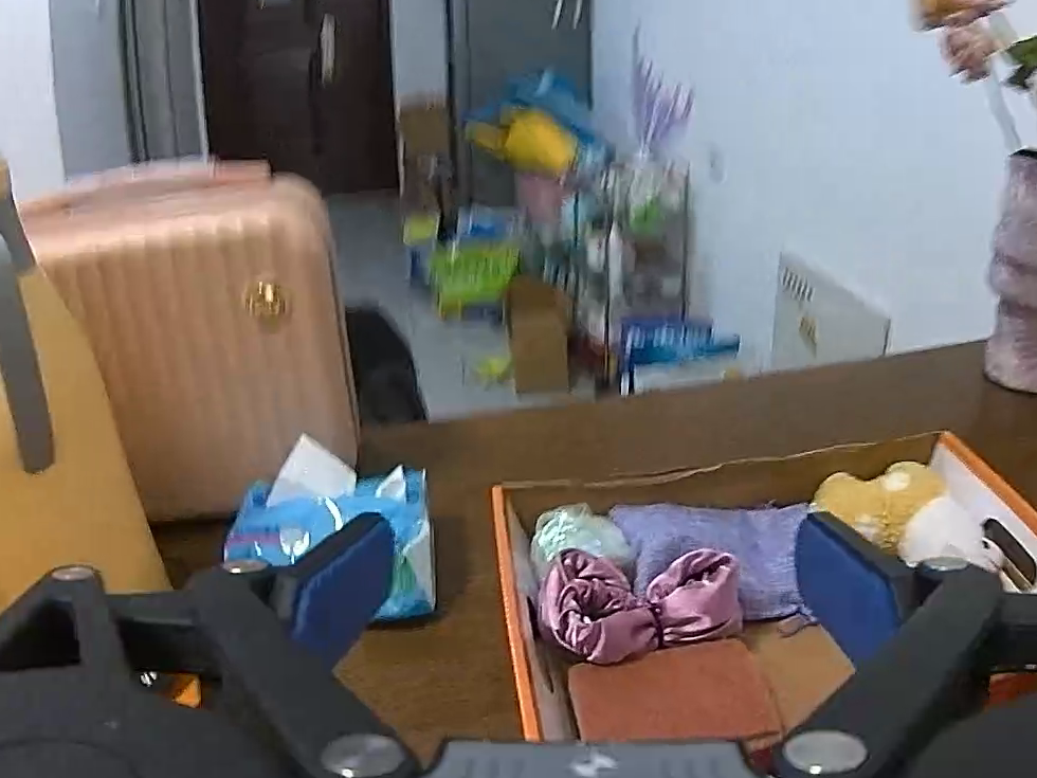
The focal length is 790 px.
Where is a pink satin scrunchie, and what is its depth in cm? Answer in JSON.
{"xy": [592, 615], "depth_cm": 40.6}
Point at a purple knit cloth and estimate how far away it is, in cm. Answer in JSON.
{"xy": [662, 534], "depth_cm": 48.0}
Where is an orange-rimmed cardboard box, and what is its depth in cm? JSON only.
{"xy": [803, 668], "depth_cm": 42.6}
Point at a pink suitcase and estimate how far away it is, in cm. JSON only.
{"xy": [198, 276], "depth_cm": 47.6}
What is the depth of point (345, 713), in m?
0.065
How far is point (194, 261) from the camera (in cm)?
47.2
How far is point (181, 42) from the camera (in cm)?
379.3
